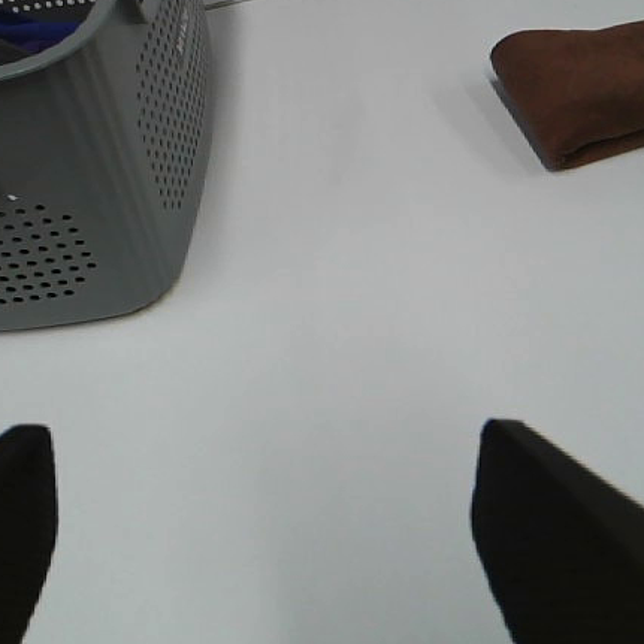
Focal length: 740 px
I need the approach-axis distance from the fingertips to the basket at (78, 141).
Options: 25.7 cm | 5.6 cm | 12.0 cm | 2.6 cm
25.7 cm

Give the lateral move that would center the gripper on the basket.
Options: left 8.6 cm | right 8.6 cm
left 8.6 cm

